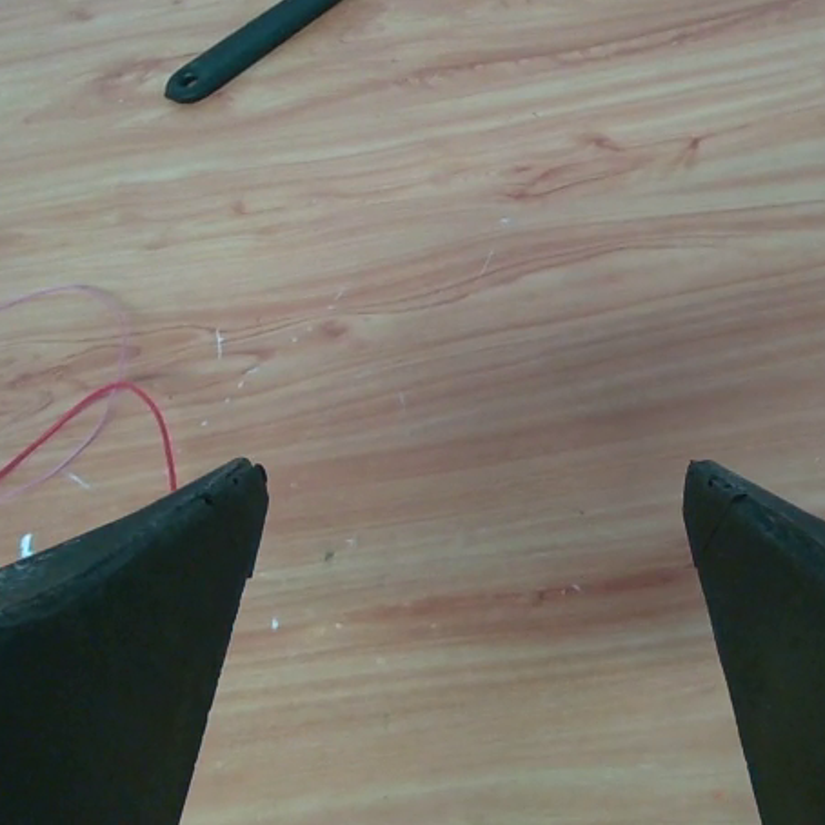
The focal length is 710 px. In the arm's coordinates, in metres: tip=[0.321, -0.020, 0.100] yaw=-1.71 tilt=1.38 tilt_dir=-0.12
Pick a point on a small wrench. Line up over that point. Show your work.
Small wrench: pixel (204, 75)
Going straight down, the gripper lands at: (488, 579)
Gap right in the image: about -0.139 m
Gap up in the image: about 0.248 m
Image right, in the arm's axes = (cos(yaw), sin(yaw)) = (cos(-1.71), sin(-1.71)) = (-0.139, -0.990)
Image up, in the arm's axes = (-sin(yaw), cos(yaw)) = (0.990, -0.139)
Move = gap right * image right + gap up * image up = -0.139 * (-0.139, -0.990) + 0.248 * (0.990, -0.139) = (0.265, 0.103) m
New position = tip + move = (0.321, -0.020) + (0.265, 0.103) = (0.586, 0.083) m
Length of the move = sqrt(0.265^2 + 0.103^2) = 0.284 m
Already lined up (within 0.02 m)? 0.284 >= 0.02, so no
